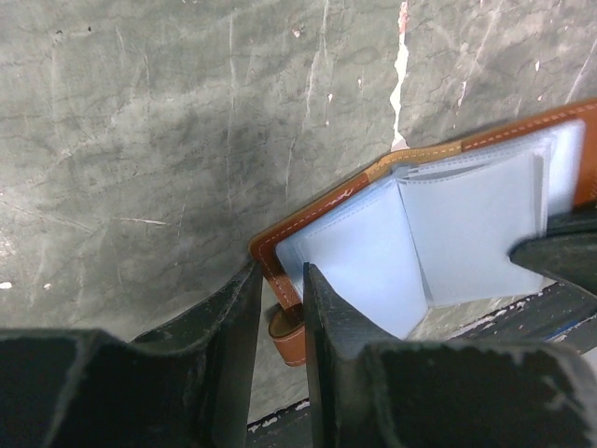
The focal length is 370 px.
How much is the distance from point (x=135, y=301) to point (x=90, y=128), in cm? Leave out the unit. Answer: 6.4
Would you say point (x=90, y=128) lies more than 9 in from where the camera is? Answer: no
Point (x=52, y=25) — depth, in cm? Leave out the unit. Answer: 9.3
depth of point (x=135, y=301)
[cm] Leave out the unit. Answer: 13.5
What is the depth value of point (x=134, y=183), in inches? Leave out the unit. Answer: 4.6
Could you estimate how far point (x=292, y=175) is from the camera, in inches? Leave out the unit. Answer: 5.6
